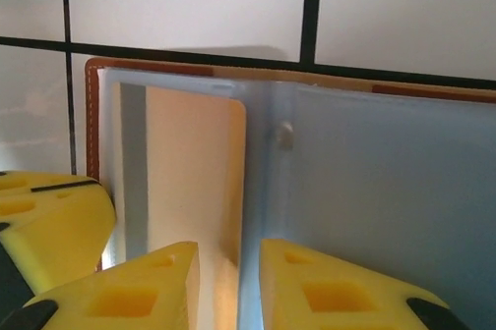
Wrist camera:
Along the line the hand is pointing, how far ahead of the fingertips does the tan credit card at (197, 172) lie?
16 mm
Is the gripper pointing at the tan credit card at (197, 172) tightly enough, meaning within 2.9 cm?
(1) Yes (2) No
1
